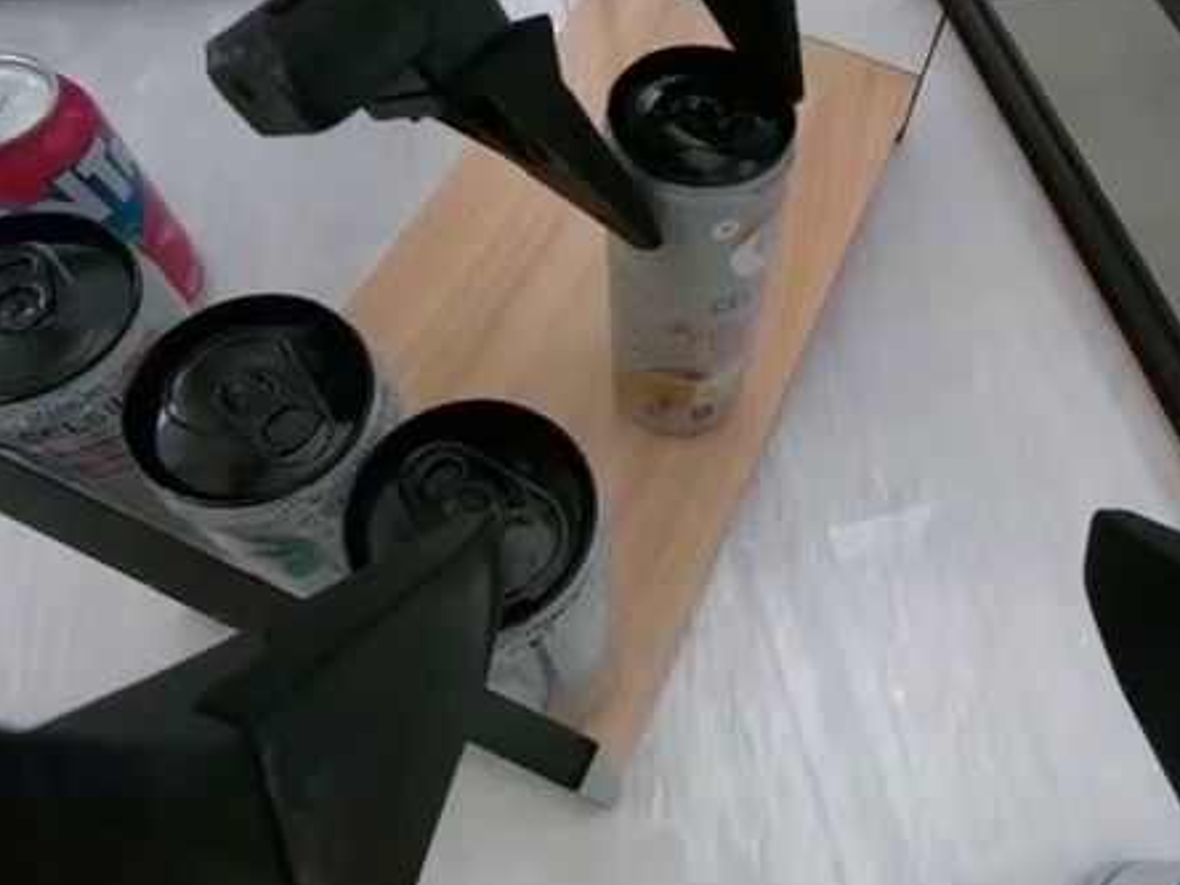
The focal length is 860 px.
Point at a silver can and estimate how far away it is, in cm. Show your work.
Position in the image: (30, 309)
Edges: (20, 458), (124, 242)
Size in the image = sqrt((124 - 20)^2 + (458 - 242)^2) = 240 px
Physical size: about 5.6 cm
Distance from the camera = focal length * physical size / size in the image = 860 * 5.6 / 240 = 20.1 cm
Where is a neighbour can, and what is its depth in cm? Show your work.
Position in the image: (259, 413)
Edges: (198, 525), (351, 328)
Size in the image = sqrt((351 - 198)^2 + (525 - 328)^2) = 249 px
Physical size: about 5.5 cm
Distance from the camera = focal length * physical size / size in the image = 860 * 5.5 / 249 = 19.0 cm
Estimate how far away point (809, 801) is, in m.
0.348
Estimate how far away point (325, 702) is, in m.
0.070
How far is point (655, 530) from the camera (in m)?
0.345
